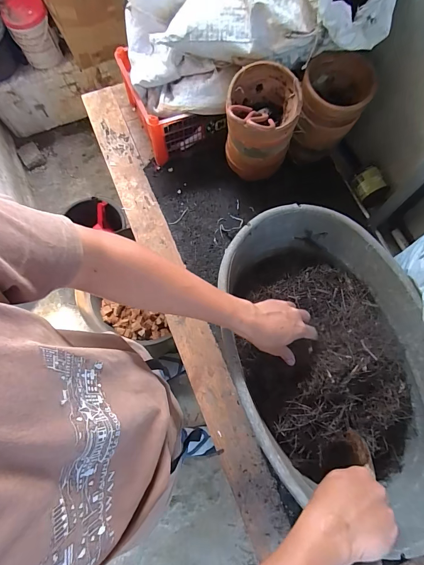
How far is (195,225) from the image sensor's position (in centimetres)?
83.6

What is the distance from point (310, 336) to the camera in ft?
1.737

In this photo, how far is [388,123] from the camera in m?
0.730

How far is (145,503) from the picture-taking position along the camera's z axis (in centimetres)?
37.5

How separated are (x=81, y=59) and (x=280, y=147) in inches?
46.96

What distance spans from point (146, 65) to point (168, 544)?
5.149 ft

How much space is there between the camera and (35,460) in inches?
8.49

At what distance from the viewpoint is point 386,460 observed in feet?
1.857

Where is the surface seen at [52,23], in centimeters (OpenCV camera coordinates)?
(-63.0, -102.4, 129.3)

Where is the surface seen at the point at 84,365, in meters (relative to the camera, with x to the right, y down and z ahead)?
(-0.126, 0.083, 0.310)

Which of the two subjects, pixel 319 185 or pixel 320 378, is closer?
pixel 320 378

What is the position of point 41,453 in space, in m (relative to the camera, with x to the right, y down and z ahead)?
(-0.122, 0.122, 0.219)

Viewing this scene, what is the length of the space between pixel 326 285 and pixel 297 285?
0.054 meters

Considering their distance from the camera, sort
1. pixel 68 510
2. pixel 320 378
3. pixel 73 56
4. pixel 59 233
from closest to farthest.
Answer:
pixel 68 510
pixel 59 233
pixel 320 378
pixel 73 56

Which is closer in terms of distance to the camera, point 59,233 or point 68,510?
point 68,510

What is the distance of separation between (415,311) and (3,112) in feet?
6.075

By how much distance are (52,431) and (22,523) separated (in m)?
0.057

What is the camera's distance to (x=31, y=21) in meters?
1.269

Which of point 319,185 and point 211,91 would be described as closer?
point 211,91

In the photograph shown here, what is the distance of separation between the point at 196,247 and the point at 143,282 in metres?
0.419

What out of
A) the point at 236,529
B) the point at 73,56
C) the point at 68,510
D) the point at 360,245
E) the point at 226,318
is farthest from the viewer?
the point at 73,56

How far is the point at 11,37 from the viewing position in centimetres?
128.4

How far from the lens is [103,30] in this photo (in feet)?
4.147
